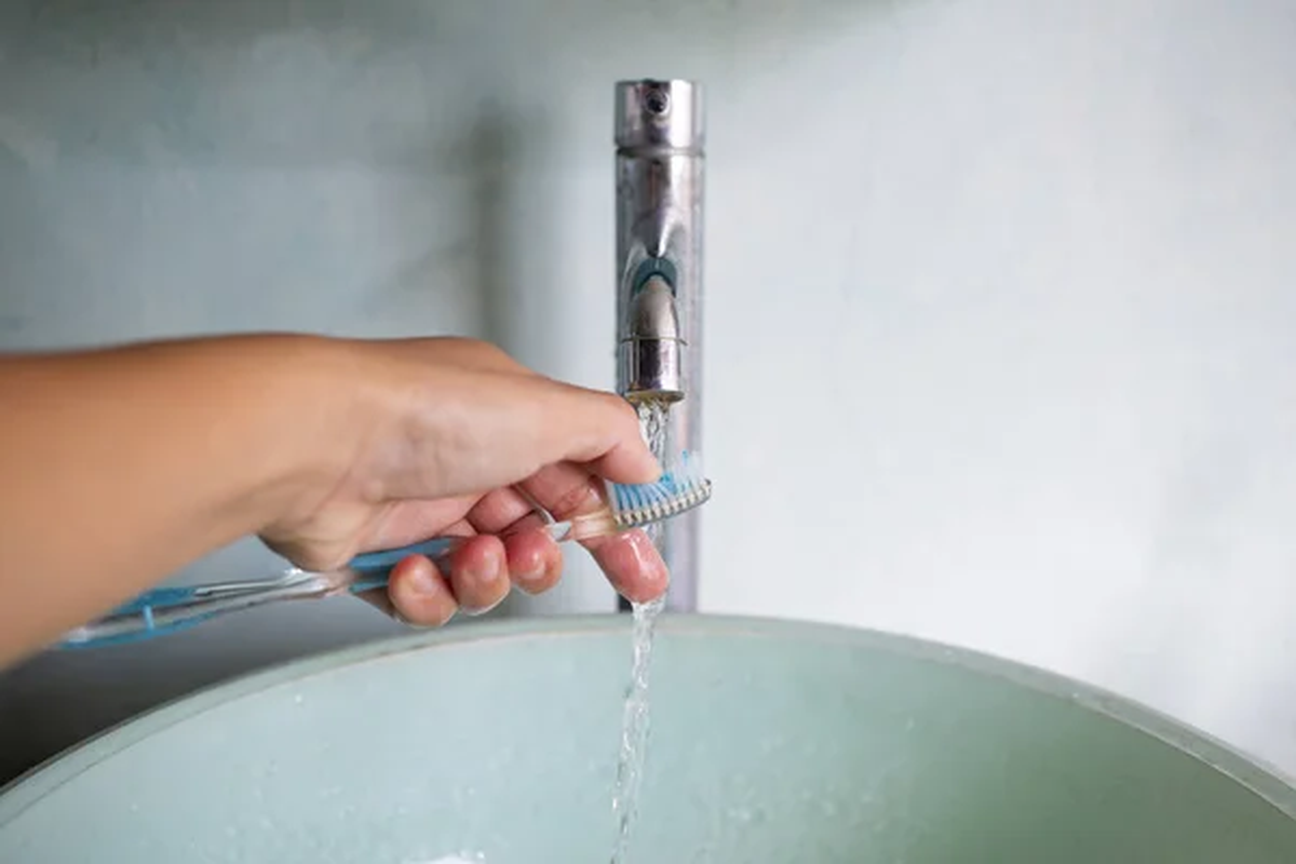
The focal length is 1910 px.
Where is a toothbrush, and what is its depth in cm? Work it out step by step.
Position in the image: (374, 564)
Opposite edges: (63, 636), (705, 487)
Size in the image = √((705 − 63)² + (636 − 487)²) = 659 px
Real size ≈ 17.0 cm
Depth = focal length × real size ÷ size in the image = 1910 × 17.0 ÷ 659 = 49.3 cm
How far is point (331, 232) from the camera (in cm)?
62.2
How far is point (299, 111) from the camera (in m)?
0.608
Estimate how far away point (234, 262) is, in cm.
62.1
